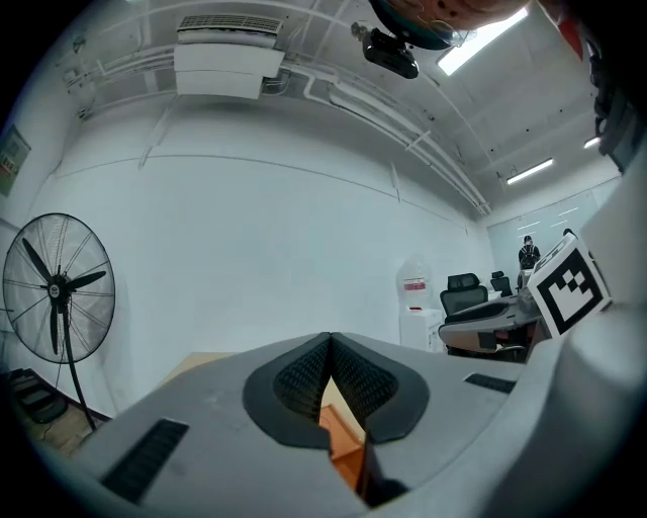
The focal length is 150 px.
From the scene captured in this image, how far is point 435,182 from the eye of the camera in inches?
94.77

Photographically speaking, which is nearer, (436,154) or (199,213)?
(199,213)

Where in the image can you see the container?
(346, 453)

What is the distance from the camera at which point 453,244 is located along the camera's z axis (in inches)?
83.98

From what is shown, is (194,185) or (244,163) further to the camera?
(244,163)

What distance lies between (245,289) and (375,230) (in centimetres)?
117.1

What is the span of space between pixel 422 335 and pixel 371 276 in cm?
64.9

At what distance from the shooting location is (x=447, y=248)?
1.985m

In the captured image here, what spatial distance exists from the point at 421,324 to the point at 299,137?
2.028m

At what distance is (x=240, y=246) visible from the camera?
864 millimetres

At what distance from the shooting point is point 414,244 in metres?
1.606

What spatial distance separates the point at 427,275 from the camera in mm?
1179

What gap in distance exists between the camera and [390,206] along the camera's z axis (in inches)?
61.30

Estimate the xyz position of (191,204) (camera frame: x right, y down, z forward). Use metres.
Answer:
(-0.875, -0.352, 0.768)

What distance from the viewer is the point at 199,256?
0.748m

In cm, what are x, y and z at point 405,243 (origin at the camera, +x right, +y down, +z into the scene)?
(85.1, -17.1, 153.6)

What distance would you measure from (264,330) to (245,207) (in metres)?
0.792

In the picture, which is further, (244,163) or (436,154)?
(436,154)
